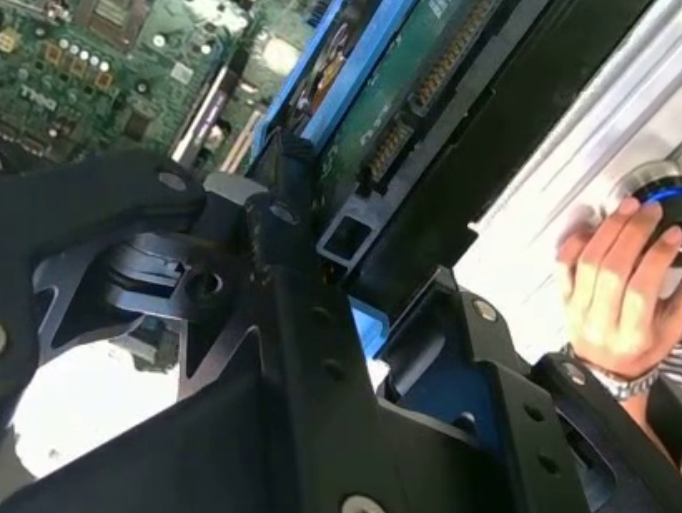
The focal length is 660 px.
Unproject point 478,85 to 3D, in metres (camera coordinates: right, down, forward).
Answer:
(0.025, -0.031, 0.119)

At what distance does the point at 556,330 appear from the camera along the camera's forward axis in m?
0.586

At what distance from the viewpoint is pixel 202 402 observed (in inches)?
3.14

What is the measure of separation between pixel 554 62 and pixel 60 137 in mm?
430

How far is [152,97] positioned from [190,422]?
413mm

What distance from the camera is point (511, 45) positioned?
11.5 centimetres

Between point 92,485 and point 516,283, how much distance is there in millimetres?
523

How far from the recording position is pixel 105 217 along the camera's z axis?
0.094 metres

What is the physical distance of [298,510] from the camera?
2.58 inches

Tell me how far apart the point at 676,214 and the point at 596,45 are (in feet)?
1.293

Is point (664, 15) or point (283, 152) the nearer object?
point (283, 152)

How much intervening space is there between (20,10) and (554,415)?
0.439 meters

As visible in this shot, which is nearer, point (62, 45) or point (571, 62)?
point (571, 62)

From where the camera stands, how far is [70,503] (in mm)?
61

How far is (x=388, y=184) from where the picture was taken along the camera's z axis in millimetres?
129

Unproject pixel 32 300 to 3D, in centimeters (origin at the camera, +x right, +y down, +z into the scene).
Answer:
(-3.6, 0.5, 7.6)

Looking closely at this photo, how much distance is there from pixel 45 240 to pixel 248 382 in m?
0.032

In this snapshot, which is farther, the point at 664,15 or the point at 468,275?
the point at 468,275

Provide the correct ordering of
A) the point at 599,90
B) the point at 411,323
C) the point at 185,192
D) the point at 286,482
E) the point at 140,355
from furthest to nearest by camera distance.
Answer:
the point at 599,90
the point at 140,355
the point at 411,323
the point at 185,192
the point at 286,482

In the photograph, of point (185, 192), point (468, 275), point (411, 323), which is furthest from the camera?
point (468, 275)

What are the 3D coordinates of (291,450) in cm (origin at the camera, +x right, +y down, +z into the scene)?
(-0.5, 2.1, 7.1)

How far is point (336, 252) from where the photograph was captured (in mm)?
136

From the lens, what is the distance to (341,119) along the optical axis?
0.156m
